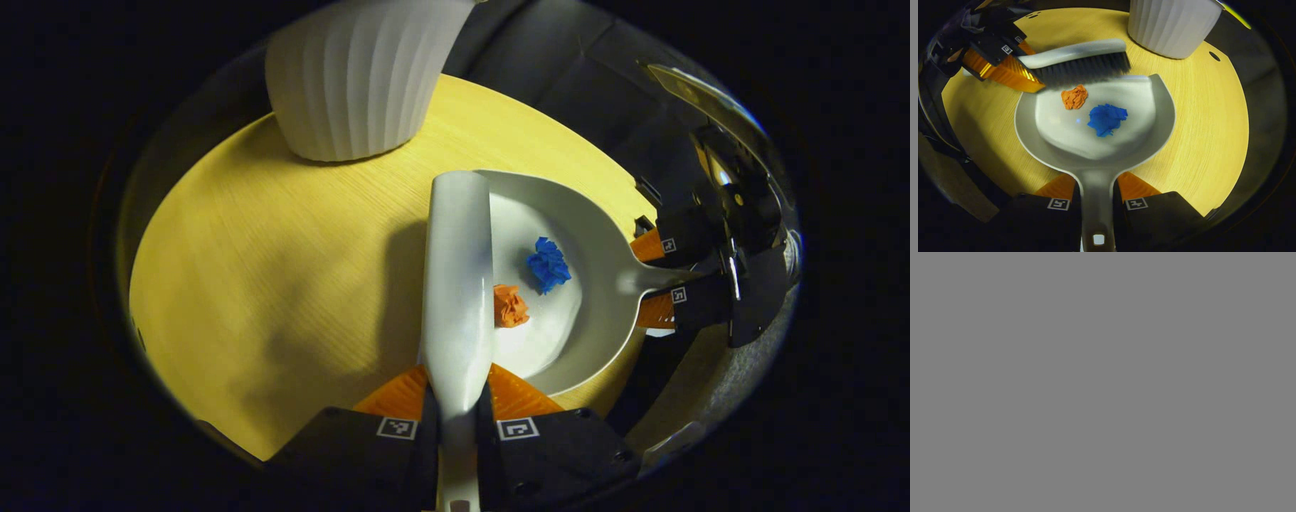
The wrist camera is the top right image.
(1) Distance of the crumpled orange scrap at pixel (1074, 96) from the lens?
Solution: 7.0 inches
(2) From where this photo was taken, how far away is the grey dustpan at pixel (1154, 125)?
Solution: 6.1 inches
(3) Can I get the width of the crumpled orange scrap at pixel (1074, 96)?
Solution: 1.5 inches
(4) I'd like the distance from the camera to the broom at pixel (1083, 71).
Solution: 6.1 inches
